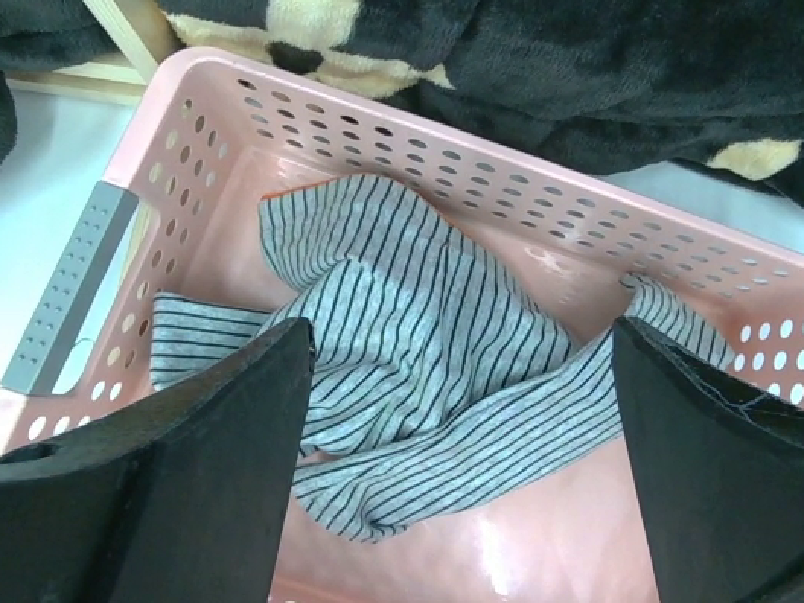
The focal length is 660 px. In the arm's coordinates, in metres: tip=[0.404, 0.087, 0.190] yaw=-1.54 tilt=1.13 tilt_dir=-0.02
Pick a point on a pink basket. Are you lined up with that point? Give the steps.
Pink basket: at (239, 134)
Spot straight below the gripper: (429, 367)
Gap right in the picture: about -0.091 m
Gap up in the picture: about 0.114 m
Picture right, in the arm's axes = (cos(yaw), sin(yaw)) = (cos(-1.54), sin(-1.54)) = (0.031, -1.000)
Picture up, in the arm's axes = (-sin(yaw), cos(yaw)) = (1.000, 0.031)
Move = gap right * picture right + gap up * picture up = -0.091 * (0.031, -1.000) + 0.114 * (1.000, 0.031) = (0.111, 0.095) m
Target = tip + move = (0.404, 0.087) + (0.111, 0.095) = (0.515, 0.182) m
Distance to move = sqrt(0.111^2 + 0.095^2) = 0.146 m
Lined up (within 0.02 m)? 0.146 >= 0.02, so no
